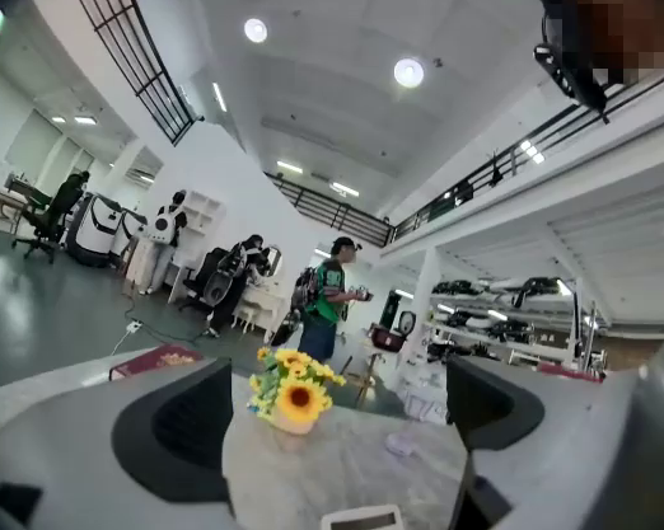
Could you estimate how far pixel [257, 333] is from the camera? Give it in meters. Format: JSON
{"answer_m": 3.184}
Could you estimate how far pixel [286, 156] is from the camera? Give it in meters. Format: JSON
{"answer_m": 6.749}
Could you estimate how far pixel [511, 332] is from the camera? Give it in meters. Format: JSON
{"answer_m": 1.267}
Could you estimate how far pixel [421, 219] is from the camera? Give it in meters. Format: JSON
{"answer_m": 4.217}
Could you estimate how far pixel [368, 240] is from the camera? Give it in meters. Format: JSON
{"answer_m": 5.459}
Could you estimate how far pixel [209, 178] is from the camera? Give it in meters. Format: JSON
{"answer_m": 3.256}
